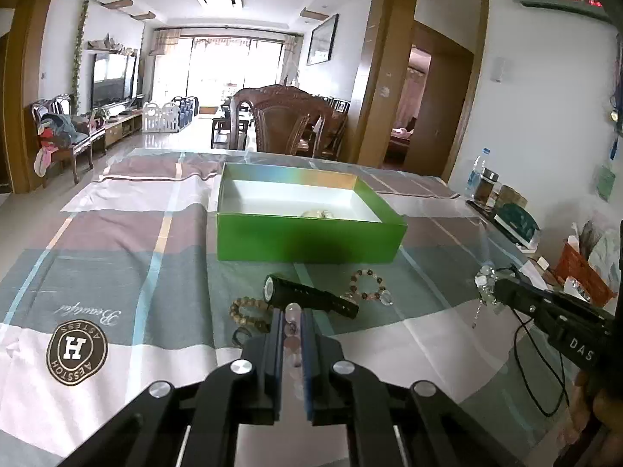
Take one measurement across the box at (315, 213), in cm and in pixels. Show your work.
Physical size ≈ 30.5 cm
Edges: (217, 211), (399, 216)
Size in pixels = √((399 − 217)² + (216 − 211)²) = 182 px
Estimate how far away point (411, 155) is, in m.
3.143
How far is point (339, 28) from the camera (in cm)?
267.7
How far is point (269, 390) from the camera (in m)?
0.069
